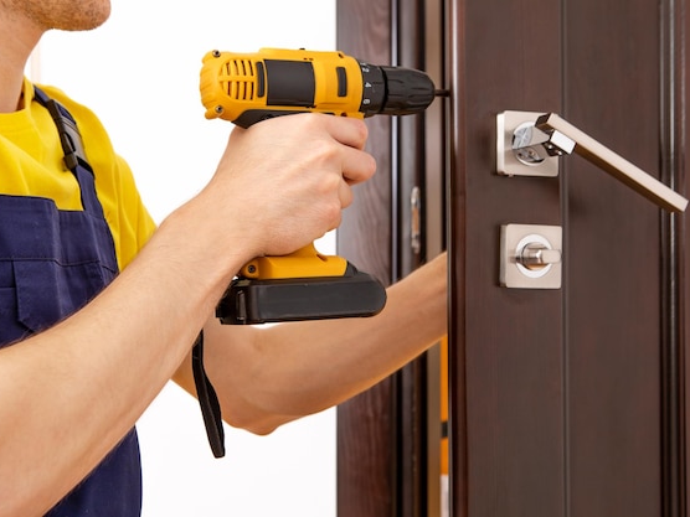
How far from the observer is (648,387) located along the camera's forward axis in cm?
85

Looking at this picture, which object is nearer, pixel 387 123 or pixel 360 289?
pixel 360 289

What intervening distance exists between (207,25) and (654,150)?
2.85 feet

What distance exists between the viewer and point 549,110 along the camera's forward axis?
2.64ft

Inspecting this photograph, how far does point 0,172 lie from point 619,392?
2.22ft

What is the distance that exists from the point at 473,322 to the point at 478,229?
0.09 metres

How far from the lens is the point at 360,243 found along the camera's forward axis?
52.4 inches

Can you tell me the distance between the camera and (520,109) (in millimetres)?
791

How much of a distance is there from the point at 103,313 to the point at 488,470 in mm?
395

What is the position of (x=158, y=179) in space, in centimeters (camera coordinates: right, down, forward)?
(-34, -14, 143)

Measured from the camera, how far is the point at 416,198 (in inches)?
51.1

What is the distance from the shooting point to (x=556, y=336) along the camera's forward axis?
31.7 inches

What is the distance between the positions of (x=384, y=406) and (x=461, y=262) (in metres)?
0.60

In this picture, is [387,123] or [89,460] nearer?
[89,460]

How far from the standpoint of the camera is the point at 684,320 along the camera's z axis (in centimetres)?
85

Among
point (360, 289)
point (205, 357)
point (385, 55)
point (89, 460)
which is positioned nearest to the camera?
point (89, 460)

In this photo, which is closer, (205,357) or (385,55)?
(205,357)

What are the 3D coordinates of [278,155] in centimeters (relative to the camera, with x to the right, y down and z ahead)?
(-6, -10, 73)

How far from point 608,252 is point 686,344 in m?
0.13

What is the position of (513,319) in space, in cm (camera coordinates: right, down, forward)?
(17, 6, 79)

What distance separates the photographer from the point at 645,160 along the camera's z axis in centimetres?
86

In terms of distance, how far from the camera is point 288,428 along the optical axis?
1.40 meters

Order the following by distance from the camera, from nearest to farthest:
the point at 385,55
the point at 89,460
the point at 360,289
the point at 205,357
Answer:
the point at 89,460 → the point at 360,289 → the point at 205,357 → the point at 385,55
